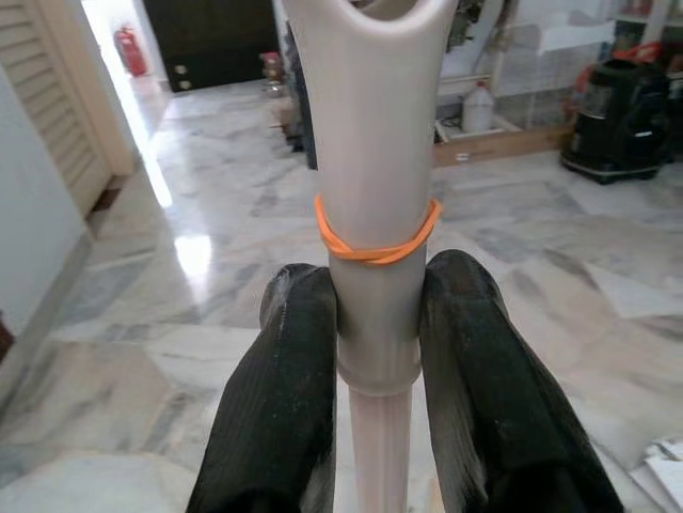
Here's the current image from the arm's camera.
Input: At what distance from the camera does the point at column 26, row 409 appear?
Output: 102.3 cm
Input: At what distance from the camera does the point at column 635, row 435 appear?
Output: 84.2 cm
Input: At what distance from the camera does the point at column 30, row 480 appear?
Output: 88.7 cm
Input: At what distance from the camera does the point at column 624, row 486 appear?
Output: 78.2 cm
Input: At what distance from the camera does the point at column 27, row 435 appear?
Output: 96.7 cm
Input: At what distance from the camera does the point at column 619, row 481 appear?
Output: 78.8 cm
